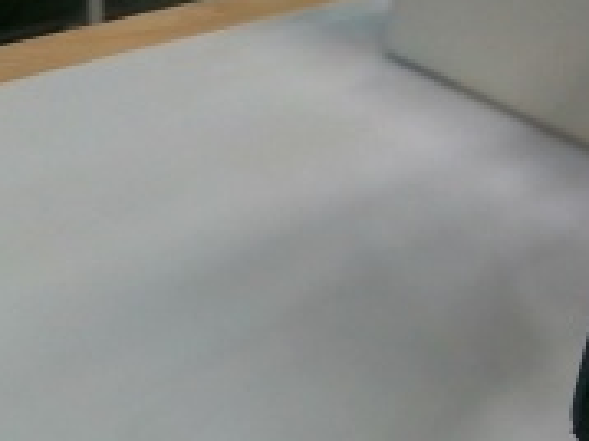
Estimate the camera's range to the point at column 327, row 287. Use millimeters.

294

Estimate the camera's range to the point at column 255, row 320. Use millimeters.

272

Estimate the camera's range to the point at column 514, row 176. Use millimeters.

387

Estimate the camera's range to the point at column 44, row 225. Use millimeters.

301

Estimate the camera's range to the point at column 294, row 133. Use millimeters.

394

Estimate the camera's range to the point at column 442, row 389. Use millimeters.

259

